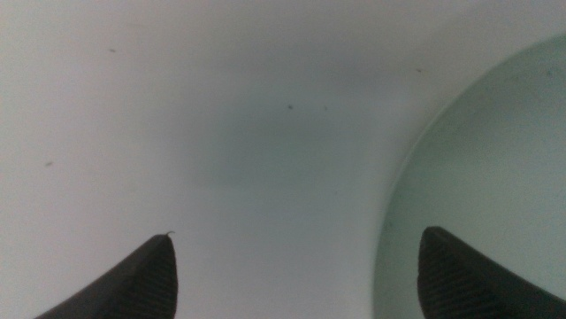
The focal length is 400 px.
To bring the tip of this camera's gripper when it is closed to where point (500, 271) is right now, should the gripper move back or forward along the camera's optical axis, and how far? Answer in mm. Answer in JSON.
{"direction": "back", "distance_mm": 30}

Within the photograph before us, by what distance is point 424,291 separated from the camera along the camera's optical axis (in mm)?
115

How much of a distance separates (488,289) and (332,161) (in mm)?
83

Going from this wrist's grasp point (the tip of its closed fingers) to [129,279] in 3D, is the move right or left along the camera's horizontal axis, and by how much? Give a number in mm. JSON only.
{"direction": "left", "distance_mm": 38}

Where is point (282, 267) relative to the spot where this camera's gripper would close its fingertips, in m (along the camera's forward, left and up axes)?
(0.037, 0.004, -0.011)

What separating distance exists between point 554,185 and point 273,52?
128mm

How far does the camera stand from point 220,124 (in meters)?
0.154

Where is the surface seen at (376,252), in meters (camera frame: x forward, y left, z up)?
(0.160, -0.037, -0.037)

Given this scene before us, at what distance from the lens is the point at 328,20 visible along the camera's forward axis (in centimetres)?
15.7

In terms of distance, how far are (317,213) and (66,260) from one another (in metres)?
0.095

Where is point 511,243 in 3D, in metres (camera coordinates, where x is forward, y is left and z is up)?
(0.165, -0.094, -0.034)

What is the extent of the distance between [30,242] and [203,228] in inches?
2.48

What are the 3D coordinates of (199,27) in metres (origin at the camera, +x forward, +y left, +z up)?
(0.152, 0.031, 0.050)

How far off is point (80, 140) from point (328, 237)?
101 mm

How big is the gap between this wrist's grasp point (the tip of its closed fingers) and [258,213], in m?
0.040

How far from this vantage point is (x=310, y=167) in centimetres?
15.7

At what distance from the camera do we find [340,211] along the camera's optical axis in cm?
15.8

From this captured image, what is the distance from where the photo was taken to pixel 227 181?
154mm

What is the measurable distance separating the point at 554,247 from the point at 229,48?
0.513 feet

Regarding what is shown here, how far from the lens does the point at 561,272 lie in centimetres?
16.8

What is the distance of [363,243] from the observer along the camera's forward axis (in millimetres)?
159

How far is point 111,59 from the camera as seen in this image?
0.490ft
